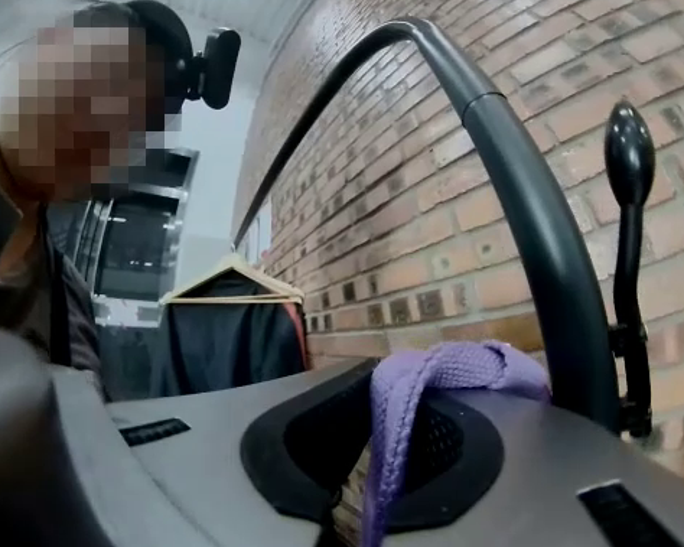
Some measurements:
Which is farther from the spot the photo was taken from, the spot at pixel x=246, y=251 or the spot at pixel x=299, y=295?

spot at pixel x=246, y=251

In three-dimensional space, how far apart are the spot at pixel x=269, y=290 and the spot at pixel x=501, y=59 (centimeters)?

85.8

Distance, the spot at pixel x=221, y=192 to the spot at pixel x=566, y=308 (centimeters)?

310.4

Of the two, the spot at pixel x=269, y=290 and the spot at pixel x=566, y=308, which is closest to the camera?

spot at pixel x=566, y=308

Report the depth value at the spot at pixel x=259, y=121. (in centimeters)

216.3

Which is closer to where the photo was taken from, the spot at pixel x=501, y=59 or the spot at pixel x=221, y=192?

spot at pixel x=501, y=59

